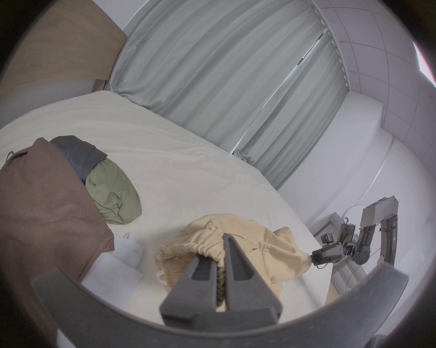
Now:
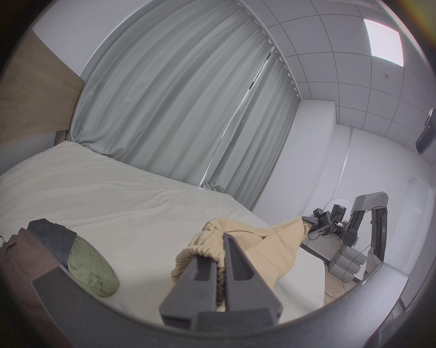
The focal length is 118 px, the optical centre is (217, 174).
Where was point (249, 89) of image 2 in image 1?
[298, 64]
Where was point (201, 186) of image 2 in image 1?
[233, 154]
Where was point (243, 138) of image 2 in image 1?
[284, 113]
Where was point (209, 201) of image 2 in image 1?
[239, 167]
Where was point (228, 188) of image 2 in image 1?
[258, 161]
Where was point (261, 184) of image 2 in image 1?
[291, 167]
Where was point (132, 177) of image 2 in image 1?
[169, 128]
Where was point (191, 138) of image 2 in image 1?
[232, 102]
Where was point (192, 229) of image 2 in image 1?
[223, 184]
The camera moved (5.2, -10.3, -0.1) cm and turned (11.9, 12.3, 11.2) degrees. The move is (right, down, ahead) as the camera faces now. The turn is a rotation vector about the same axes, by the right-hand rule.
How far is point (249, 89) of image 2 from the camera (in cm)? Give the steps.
Same point in image 1: (298, 64)
Lens distortion: too large to triangulate
Depth: about 132.7 cm
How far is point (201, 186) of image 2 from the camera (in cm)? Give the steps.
Same point in image 1: (233, 154)
Lens distortion: small
Corrected for the turn = (233, 154) rotated by (-11.9, -12.3, -11.2) degrees = (206, 178)
Shift in y = 178 - 186 = -8 px, too small to triangulate
Depth: about 146.1 cm
